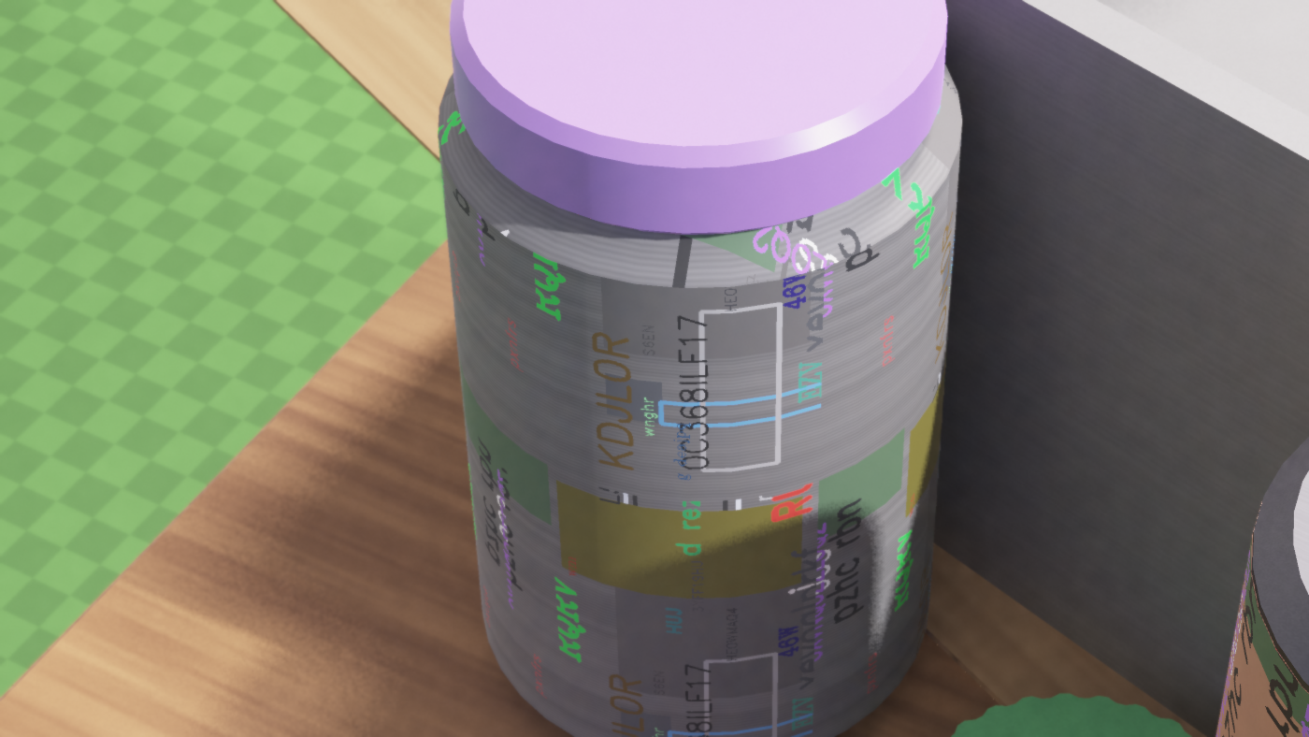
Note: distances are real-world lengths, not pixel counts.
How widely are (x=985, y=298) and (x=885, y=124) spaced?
0.07m

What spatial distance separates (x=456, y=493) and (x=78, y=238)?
153.1 centimetres

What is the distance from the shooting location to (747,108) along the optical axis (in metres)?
0.37

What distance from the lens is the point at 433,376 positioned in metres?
0.52

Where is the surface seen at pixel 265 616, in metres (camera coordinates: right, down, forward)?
(-0.066, 0.042, 0.478)

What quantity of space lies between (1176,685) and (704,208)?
0.13m

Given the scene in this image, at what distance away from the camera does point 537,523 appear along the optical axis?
1.375ft

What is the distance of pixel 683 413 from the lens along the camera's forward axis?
0.39 metres

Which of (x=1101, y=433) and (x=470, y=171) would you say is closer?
(x=470, y=171)

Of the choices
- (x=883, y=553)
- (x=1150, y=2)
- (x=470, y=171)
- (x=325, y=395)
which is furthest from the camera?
(x=1150, y=2)

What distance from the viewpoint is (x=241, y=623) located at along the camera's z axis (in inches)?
18.79

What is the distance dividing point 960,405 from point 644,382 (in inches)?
3.47

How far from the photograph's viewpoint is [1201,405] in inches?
16.27

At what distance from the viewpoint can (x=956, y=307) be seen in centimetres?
44.7

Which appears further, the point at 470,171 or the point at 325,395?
the point at 325,395

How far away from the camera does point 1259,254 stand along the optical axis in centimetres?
38.8

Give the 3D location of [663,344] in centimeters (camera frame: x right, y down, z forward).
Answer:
(0.1, -0.3, 38.2)

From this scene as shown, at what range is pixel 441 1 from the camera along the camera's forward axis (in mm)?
602

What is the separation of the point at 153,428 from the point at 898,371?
4.866 feet

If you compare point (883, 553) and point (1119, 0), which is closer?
point (883, 553)

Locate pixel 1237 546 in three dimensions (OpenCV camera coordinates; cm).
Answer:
(8.7, 2.7, 42.3)

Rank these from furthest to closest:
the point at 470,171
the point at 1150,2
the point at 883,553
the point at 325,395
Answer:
1. the point at 1150,2
2. the point at 325,395
3. the point at 883,553
4. the point at 470,171

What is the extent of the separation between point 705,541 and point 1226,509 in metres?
0.08
